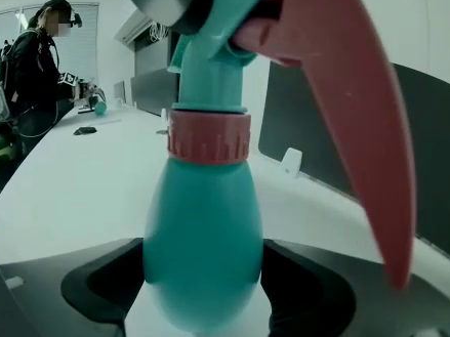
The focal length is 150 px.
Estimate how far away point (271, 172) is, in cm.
31.5
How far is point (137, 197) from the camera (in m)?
0.23
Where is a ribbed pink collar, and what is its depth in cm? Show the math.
Position in the image: (209, 137)
Opposite edges: (207, 164), (210, 111)
Size in pixels = sqrt((210 - 207)^2 + (164 - 111)^2) = 53 px
True size ≈ 2.2 cm
Depth = focal length * true size / size in pixels = 150 * 2.2 / 53 = 6.2 cm
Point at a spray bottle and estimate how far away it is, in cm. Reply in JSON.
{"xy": [202, 236], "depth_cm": 6.7}
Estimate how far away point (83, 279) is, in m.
0.04
